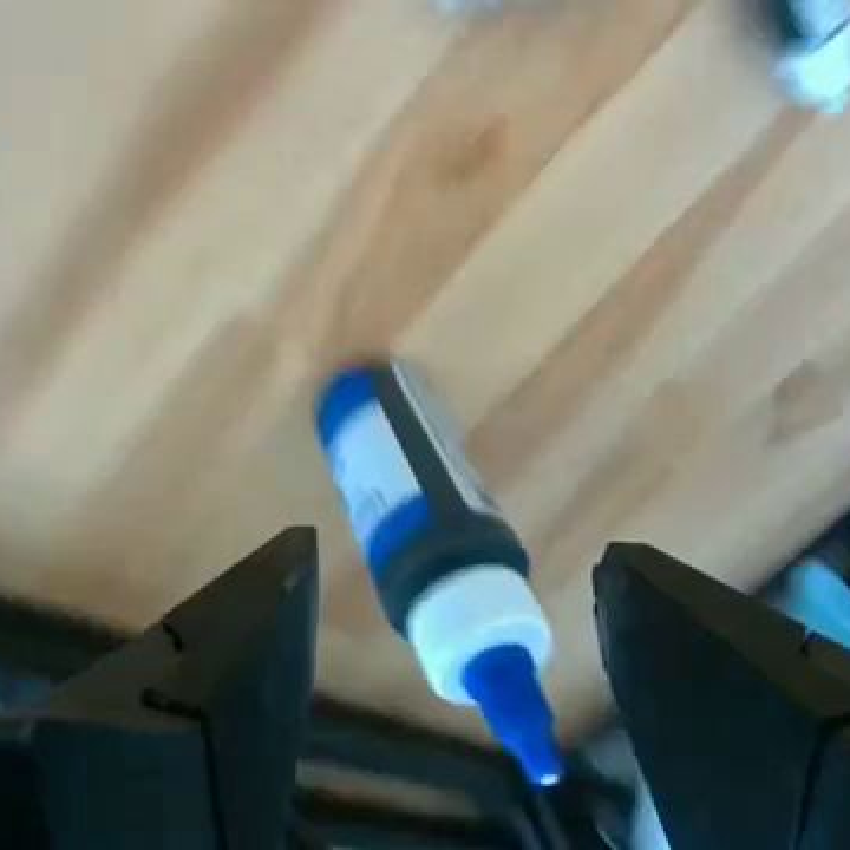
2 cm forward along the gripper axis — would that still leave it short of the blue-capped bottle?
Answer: yes
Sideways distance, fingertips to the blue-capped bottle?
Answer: left: 0.3 cm
